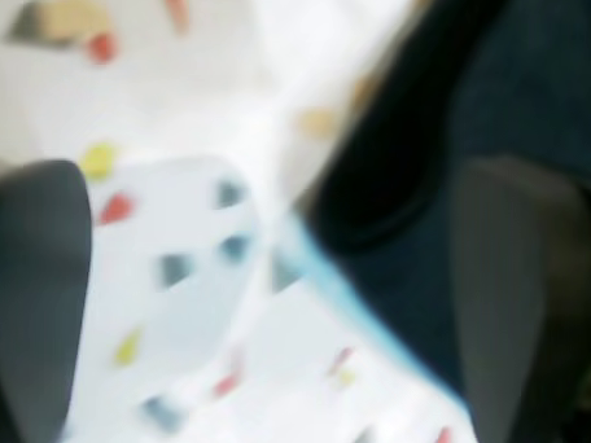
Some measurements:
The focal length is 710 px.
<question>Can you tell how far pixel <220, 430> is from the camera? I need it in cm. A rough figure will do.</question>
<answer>14 centimetres</answer>
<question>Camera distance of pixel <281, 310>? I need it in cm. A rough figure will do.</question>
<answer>15 centimetres</answer>
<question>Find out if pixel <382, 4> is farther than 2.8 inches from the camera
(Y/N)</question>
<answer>Y</answer>
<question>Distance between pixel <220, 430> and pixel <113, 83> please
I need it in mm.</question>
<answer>73 millimetres</answer>
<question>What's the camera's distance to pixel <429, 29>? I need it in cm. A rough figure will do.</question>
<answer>17 centimetres</answer>
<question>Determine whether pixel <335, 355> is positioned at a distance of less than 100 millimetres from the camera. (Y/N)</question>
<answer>N</answer>
